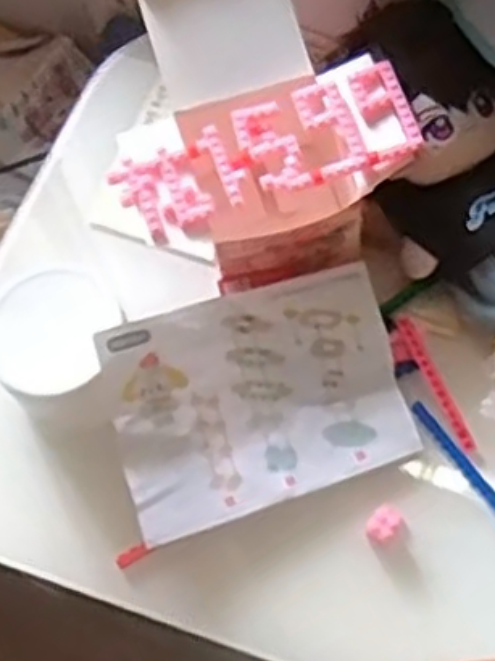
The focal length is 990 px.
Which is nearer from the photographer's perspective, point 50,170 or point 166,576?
point 166,576

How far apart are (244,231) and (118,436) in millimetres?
159

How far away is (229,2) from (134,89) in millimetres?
124

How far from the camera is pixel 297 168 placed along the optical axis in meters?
0.56

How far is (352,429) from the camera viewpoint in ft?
1.95

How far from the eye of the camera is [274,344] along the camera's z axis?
0.58m

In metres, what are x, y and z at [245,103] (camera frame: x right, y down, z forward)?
(-0.001, -0.135, 0.583)

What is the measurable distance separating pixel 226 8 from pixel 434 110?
143mm

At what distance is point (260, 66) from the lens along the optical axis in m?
0.60

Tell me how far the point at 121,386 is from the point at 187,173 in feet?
0.41

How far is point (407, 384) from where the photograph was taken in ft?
1.99

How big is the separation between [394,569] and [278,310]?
0.531 feet

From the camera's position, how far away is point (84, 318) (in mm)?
558

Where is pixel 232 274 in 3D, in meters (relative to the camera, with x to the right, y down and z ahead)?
(-0.009, -0.034, 0.601)

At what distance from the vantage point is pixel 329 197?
0.66 m

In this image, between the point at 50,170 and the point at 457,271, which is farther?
the point at 50,170

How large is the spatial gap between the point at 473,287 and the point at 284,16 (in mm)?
204

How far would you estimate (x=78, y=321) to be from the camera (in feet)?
1.83

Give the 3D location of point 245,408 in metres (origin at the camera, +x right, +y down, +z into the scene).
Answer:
(0.000, 0.045, 0.587)

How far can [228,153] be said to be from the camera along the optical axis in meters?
0.57
